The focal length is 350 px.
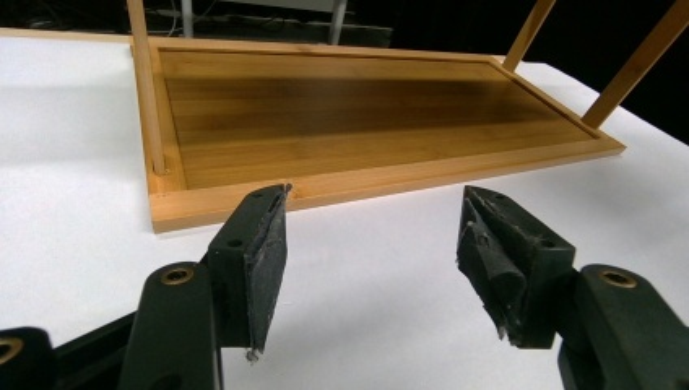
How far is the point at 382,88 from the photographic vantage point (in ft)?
1.190

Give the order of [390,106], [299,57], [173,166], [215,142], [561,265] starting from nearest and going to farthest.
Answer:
[561,265] < [173,166] < [215,142] < [390,106] < [299,57]

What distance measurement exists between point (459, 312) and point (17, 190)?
0.245 meters

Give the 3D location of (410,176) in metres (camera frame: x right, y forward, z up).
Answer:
(0.048, 0.258, 0.014)

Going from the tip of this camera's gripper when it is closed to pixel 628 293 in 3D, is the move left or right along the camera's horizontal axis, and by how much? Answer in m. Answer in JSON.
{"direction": "right", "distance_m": 0.042}

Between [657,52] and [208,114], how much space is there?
42.2 centimetres

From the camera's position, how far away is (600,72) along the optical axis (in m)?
1.045

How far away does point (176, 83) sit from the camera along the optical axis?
0.927ft

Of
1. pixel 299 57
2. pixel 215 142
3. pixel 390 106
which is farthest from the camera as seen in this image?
pixel 299 57

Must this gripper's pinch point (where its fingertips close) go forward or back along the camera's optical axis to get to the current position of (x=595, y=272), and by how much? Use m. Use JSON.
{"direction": "back", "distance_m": 0.044}

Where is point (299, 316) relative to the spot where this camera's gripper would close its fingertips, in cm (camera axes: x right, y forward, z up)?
(-3.1, 5.7, -5.1)

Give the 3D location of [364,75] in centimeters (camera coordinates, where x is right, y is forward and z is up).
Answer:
(2.1, 37.5, 12.7)

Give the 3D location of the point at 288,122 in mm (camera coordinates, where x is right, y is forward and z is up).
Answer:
(-44, 279, 57)

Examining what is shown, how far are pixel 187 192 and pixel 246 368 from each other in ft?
0.333

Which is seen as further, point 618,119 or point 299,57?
point 618,119

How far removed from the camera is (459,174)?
0.908ft

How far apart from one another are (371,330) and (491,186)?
17.4 centimetres

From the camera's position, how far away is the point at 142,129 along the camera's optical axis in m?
0.229

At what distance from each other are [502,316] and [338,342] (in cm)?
10.0

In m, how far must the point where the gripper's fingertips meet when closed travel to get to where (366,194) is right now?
0.127

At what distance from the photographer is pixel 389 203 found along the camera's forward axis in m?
0.243

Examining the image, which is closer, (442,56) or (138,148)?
(138,148)

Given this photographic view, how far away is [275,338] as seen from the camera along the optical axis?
15.9cm

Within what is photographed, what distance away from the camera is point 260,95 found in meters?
0.300

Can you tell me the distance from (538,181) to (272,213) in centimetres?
29.4

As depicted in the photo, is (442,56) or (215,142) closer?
(215,142)

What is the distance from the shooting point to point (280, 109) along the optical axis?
0.290 metres
